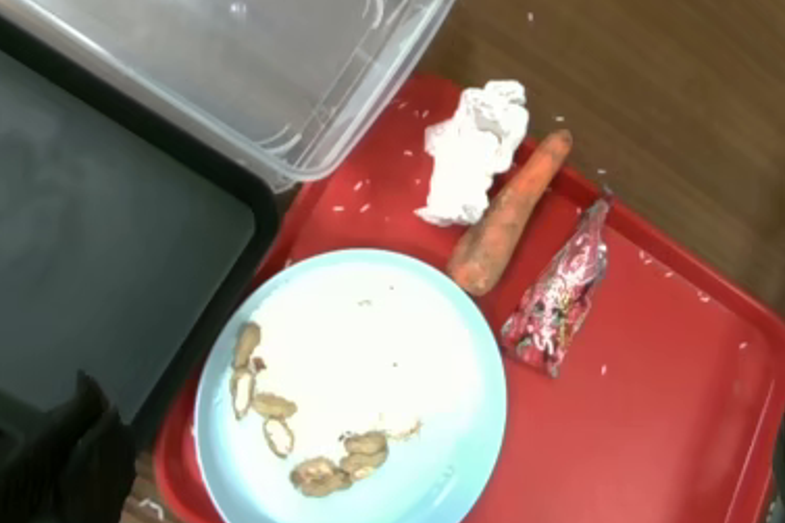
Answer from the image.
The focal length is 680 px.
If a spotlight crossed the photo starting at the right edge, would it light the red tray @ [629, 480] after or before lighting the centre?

before

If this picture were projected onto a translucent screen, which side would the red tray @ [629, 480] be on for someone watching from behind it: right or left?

left

